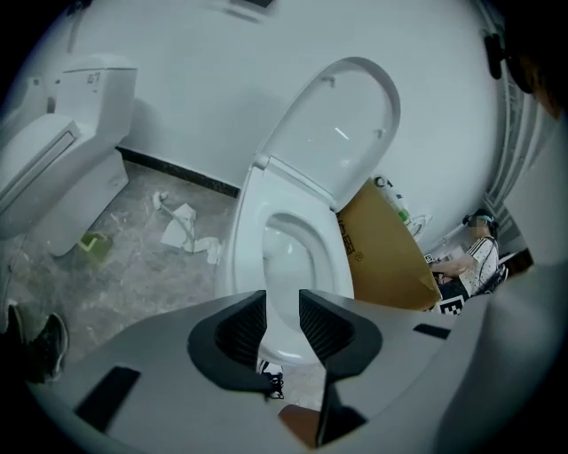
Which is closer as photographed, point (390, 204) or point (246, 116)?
point (390, 204)

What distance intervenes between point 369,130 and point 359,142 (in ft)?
0.19

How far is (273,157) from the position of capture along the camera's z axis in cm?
41.5

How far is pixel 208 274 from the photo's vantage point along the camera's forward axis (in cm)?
54.9

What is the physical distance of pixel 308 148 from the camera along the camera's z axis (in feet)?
1.35

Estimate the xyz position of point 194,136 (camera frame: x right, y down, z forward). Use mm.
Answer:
(-465, -473, 551)

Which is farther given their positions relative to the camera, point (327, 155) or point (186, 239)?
point (186, 239)

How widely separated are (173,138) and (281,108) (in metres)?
0.59

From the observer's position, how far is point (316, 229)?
429mm

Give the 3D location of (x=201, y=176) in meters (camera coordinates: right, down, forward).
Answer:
(-0.524, -0.318, 0.749)

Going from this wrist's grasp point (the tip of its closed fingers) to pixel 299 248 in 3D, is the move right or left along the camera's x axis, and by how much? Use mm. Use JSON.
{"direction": "right", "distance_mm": 56}

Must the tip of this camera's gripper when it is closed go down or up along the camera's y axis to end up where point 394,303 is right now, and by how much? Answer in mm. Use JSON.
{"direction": "down", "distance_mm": 176}

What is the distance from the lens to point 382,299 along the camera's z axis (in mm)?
331

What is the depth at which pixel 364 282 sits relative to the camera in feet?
1.31

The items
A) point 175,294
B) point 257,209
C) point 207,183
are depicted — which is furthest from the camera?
point 207,183

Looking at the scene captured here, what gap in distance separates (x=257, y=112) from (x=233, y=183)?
1.498 ft

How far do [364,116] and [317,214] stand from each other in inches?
15.39

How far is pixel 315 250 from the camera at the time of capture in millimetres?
470

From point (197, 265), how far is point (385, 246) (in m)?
0.76

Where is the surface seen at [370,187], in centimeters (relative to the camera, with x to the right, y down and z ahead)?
(35.0, -15.8, 47.3)

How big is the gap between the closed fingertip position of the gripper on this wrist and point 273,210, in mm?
266

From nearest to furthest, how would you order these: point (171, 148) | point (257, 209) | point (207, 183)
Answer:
point (257, 209) → point (171, 148) → point (207, 183)

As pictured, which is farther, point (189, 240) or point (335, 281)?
point (189, 240)

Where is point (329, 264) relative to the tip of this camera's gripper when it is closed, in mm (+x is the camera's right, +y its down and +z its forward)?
(135, 64, 283)

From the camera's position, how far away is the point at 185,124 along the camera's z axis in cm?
48.6

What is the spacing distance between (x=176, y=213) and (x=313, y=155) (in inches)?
28.12

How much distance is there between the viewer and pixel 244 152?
0.67 metres
